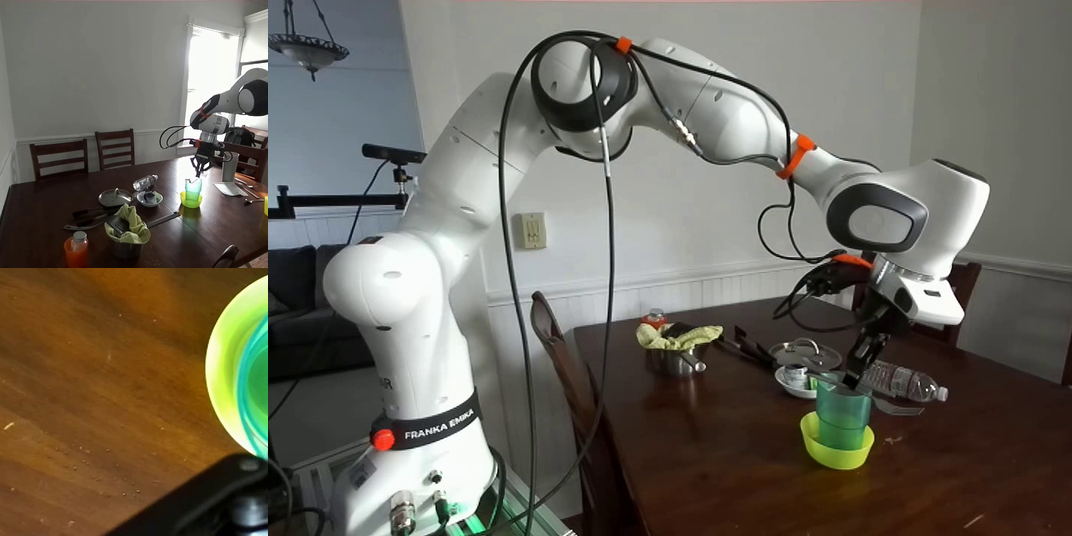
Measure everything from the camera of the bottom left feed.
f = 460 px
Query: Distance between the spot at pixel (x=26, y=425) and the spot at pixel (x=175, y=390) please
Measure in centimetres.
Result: roughly 10.2 centimetres
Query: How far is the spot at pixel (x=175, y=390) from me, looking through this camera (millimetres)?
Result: roughly 319 millimetres
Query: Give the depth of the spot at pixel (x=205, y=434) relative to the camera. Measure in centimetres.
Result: roughly 31.7 centimetres
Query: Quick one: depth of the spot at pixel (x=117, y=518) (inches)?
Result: roughly 13.0 inches
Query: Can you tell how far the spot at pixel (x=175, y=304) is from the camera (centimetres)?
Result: roughly 31.5 centimetres
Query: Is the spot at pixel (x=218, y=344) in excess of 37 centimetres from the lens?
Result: no
